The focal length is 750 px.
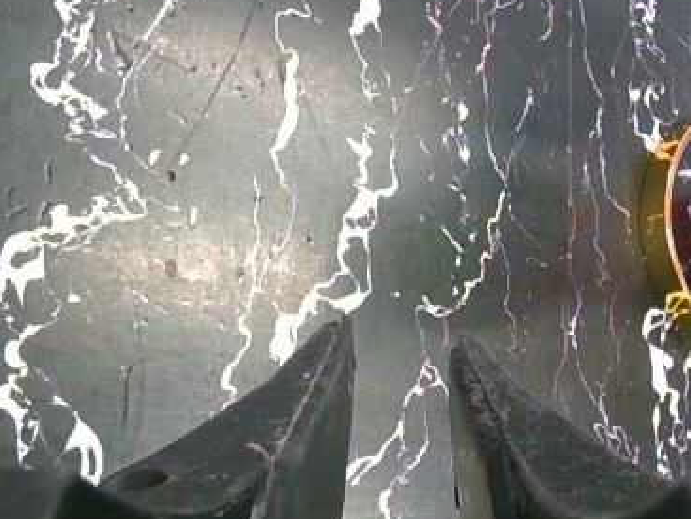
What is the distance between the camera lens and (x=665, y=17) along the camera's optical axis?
443 millimetres

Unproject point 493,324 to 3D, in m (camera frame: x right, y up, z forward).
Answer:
(0.073, -0.032, 0.363)

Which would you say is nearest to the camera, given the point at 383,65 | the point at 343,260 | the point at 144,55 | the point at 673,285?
the point at 144,55

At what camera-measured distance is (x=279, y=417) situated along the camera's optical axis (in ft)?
0.32

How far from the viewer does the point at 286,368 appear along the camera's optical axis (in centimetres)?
11.8

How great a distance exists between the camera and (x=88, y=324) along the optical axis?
0.29 m

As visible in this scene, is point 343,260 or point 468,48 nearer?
point 343,260

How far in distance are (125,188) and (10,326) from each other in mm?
67

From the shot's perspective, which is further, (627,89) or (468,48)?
(627,89)

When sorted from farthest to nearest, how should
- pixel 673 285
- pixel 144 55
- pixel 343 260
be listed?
1. pixel 673 285
2. pixel 343 260
3. pixel 144 55

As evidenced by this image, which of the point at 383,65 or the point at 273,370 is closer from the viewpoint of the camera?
the point at 273,370

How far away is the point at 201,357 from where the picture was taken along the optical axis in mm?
306

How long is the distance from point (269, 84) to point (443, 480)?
7.73 inches

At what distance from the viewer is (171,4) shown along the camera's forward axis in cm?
32.0

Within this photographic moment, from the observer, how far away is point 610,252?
0.40m

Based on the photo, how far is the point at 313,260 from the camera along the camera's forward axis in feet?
1.08

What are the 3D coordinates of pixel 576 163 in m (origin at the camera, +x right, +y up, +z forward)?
(0.127, 0.053, 0.397)

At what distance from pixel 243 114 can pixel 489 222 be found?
0.13 metres

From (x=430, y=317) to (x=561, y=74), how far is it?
16.1 centimetres

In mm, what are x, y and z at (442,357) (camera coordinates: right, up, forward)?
(46, -46, 349)

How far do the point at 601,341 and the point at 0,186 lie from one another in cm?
29.3

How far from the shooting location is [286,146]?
1.090 ft

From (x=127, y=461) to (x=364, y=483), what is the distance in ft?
0.33
